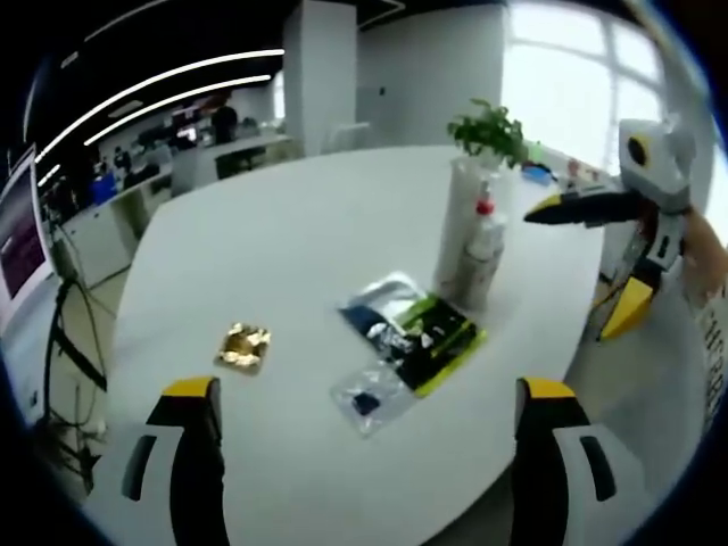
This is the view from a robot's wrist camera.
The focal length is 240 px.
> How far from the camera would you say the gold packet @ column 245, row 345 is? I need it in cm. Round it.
25 centimeters
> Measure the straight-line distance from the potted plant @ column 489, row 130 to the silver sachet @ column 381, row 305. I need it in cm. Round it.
92 centimeters
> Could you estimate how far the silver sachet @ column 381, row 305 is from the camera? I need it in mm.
308 millimeters
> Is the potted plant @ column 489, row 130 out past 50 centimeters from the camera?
Yes
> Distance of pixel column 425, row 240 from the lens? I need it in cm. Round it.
44 centimeters
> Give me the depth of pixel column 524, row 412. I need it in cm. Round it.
7 centimeters
